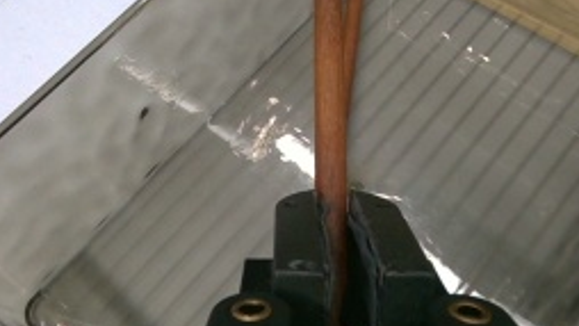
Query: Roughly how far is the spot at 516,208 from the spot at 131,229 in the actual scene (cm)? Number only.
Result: 15.8
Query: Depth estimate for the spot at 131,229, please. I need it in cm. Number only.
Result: 21.1
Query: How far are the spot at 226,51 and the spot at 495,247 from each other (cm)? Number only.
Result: 13.4
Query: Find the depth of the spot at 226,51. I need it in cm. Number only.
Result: 21.4
